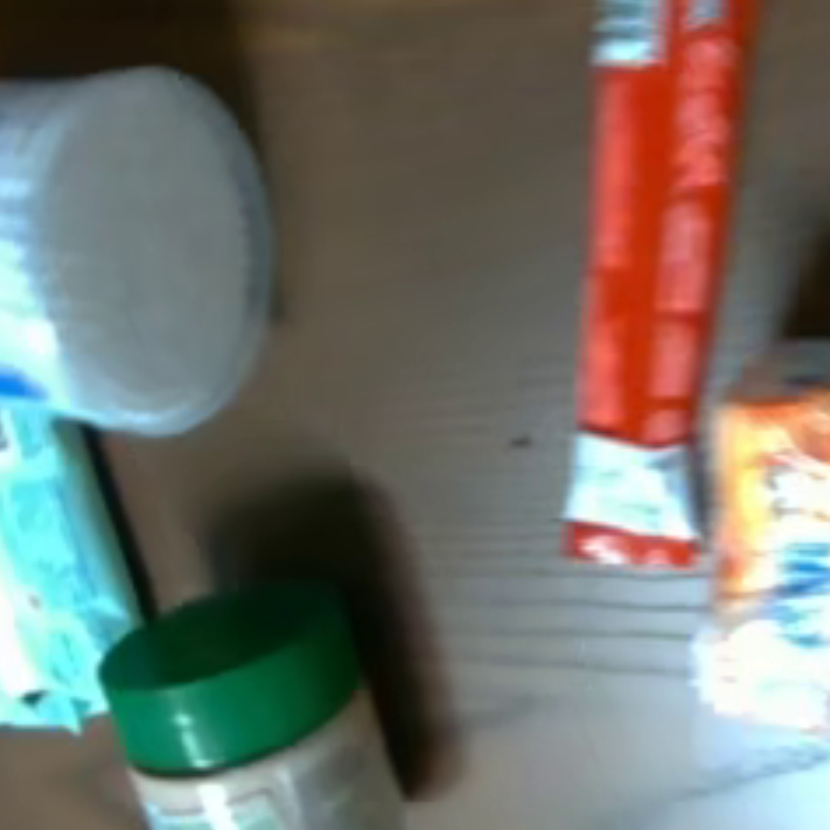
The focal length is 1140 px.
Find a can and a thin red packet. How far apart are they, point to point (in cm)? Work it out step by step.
Can: pixel (19, 243), depth ≈ 22.5 cm
Thin red packet: pixel (649, 110), depth ≈ 24.0 cm
Offset in the image plane ≈ 13.1 cm
Depth offset = 24.0 − 22.5 = 1.5 cm
Distance = √(offset in the image plane² + depth offset²) = √(13.1² + 1.5²) = 13.2 cm
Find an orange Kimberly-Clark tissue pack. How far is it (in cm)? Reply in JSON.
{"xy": [803, 425], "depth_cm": 21.4}
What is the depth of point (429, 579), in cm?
31.6
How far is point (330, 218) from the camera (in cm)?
28.4
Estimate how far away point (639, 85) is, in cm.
23.8
